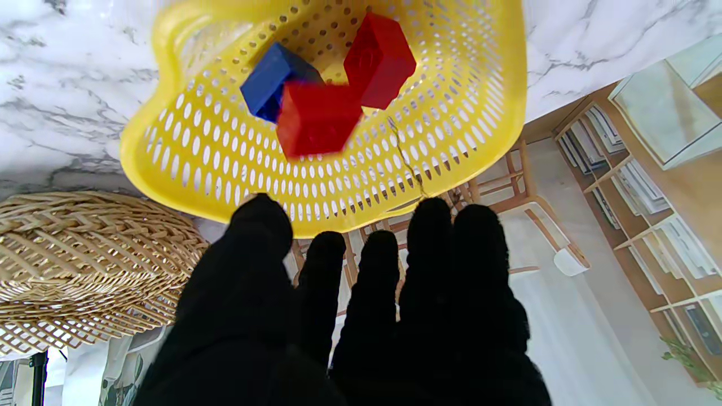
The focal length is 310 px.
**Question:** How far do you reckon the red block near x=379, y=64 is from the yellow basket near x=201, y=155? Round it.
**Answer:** The distance from the red block near x=379, y=64 to the yellow basket near x=201, y=155 is 10 centimetres.

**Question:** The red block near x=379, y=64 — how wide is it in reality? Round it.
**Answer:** The estimated width of the red block near x=379, y=64 is 3 centimetres.

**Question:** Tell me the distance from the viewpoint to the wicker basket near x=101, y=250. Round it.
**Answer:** The distance between the lens and the wicker basket near x=101, y=250 is 20 centimetres.

